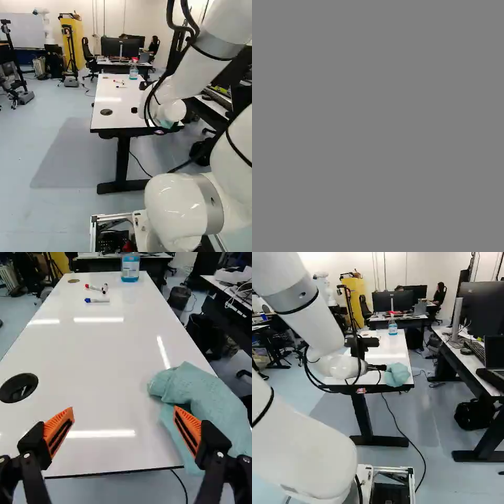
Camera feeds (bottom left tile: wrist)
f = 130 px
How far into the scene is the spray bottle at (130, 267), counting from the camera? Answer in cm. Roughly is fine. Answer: 75 centimetres
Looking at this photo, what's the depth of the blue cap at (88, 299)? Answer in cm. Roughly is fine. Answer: 61 centimetres
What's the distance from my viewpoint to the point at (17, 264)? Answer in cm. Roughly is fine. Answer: 232 centimetres
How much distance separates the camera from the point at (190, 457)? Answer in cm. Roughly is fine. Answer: 19 centimetres
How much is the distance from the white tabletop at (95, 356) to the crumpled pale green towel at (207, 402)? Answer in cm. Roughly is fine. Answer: 29 centimetres
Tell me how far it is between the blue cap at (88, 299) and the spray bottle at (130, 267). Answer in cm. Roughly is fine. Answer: 37 centimetres
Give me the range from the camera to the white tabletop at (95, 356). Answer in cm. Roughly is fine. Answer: 37 centimetres
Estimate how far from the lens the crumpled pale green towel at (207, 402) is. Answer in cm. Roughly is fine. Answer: 22 centimetres
